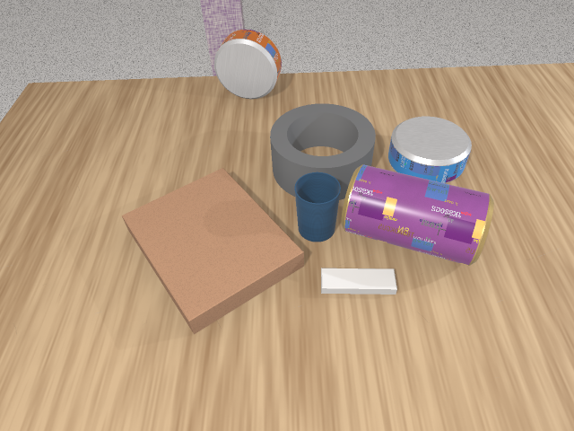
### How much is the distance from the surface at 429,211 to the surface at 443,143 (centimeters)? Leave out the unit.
13.2

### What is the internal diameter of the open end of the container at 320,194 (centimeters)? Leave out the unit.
4.0

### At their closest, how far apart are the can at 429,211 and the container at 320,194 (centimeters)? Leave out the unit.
0.6

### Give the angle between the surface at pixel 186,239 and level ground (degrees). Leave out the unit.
0

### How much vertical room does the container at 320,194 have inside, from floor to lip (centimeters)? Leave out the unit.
5.3

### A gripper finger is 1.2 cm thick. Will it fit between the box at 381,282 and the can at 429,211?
Yes

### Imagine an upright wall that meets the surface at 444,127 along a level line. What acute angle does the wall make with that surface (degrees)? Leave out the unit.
90

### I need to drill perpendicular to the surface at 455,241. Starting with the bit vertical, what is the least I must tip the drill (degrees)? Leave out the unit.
71

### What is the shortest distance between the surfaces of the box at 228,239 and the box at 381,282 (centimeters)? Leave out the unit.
1.7

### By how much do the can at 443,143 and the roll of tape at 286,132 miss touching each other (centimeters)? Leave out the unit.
2.1

